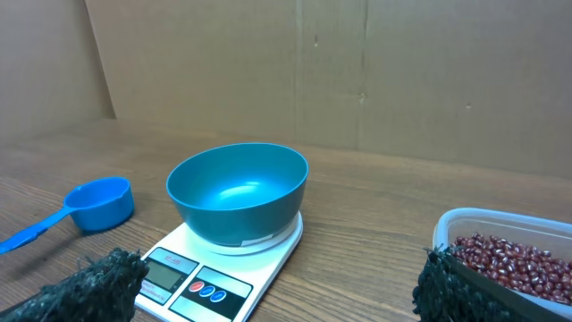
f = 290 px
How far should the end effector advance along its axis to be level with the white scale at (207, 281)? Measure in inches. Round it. roughly 6in
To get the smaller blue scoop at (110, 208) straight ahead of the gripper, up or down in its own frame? down
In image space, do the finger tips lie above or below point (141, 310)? above
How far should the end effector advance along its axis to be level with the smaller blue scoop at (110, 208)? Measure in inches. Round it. roughly 11in
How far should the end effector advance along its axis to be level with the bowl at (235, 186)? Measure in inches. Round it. roughly 12in
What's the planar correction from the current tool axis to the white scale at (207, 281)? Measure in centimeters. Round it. 8cm left, 17cm down
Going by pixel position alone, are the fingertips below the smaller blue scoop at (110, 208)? yes
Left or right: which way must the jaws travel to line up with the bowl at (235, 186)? left
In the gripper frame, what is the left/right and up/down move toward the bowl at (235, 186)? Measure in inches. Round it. 3in left, 5in down
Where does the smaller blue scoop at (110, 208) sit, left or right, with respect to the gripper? left
